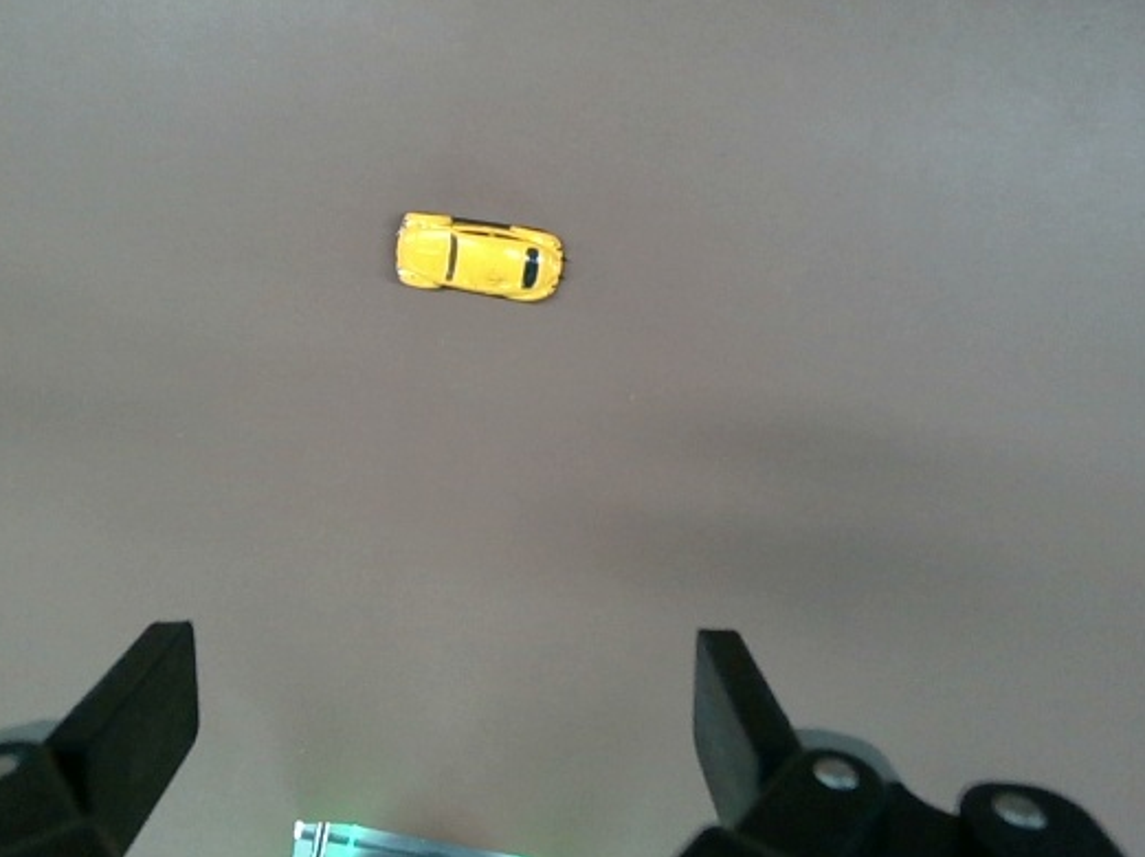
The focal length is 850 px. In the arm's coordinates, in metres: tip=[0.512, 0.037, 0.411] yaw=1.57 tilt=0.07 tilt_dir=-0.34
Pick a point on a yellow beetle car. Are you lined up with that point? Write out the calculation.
Yellow beetle car: at (491, 258)
Where the gripper would land: (501, 313)
Gap right in the picture: about -0.004 m
Gap up in the picture: about 0.041 m
Picture right, in the arm's axes = (cos(yaw), sin(yaw)) = (cos(1.57), sin(1.57)) = (0.001, 1.000)
Picture up, in the arm's axes = (-sin(yaw), cos(yaw)) = (-1.000, 0.001)
Move = gap right * picture right + gap up * picture up = -0.004 * (0.001, 1.000) + 0.041 * (-1.000, 0.001) = (-0.041, -0.004) m
Target = tip + move = (0.512, 0.037) + (-0.041, -0.004) = (0.471, 0.033) m
Length of the move = sqrt((-0.041)^2 + (-0.004)^2) = 0.041 m
Lined up (within 0.02 m)? 0.041 >= 0.02, so no
